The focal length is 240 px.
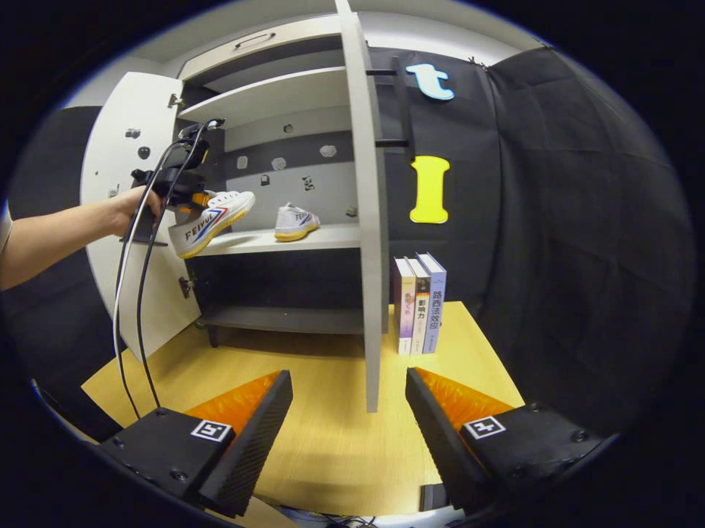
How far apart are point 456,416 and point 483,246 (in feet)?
3.183

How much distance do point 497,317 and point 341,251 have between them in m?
0.767

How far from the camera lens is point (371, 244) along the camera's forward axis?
0.178m

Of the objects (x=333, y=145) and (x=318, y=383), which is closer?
(x=318, y=383)

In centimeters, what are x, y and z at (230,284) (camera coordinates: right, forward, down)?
(-40.9, 71.3, 7.5)

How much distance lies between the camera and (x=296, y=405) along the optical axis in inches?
15.16

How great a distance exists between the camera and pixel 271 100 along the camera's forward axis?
449 mm

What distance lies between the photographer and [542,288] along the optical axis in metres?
0.647

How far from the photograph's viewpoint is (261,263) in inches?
30.72

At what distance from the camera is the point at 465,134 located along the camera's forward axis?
73.5 cm

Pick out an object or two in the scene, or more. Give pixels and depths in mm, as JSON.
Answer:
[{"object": "bench", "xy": [330, 439], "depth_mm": 299}]

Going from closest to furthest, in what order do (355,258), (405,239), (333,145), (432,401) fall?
1. (432,401)
2. (333,145)
3. (355,258)
4. (405,239)

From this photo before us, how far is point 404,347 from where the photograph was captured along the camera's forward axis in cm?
54.2

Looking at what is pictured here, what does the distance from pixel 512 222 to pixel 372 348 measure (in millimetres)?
897

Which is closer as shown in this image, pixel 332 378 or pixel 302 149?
pixel 332 378

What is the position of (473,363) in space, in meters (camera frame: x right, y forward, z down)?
(0.297, 0.467, 0.271)

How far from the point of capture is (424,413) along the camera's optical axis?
9.1 centimetres

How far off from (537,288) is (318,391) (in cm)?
83.0
